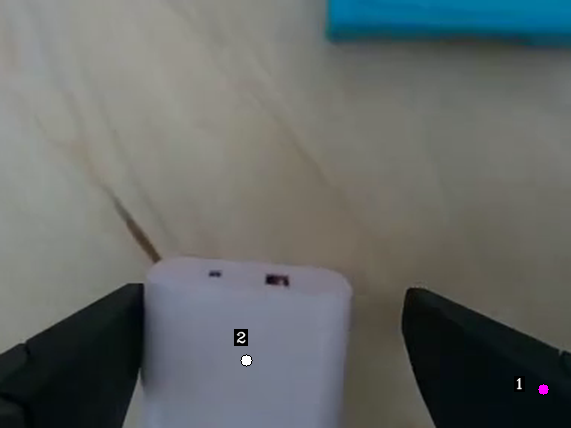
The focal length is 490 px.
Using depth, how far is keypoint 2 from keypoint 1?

The direct distance between keypoint 2 and keypoint 1 works out to 5.0 cm.

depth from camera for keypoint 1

From where the picture was taken, keypoint 1 is about 6.8 cm away.

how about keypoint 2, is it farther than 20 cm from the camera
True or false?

false

